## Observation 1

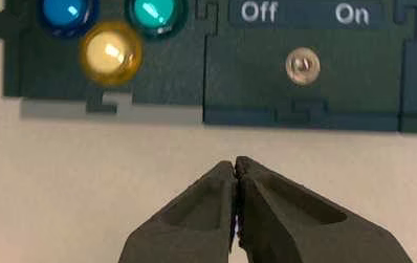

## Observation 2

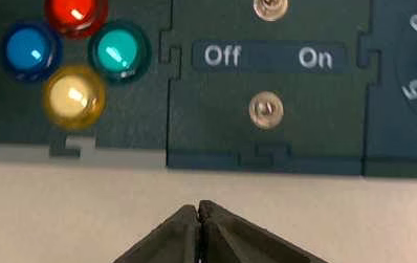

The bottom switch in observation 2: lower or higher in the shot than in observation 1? Lower.
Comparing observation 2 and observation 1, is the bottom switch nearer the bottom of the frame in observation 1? No.
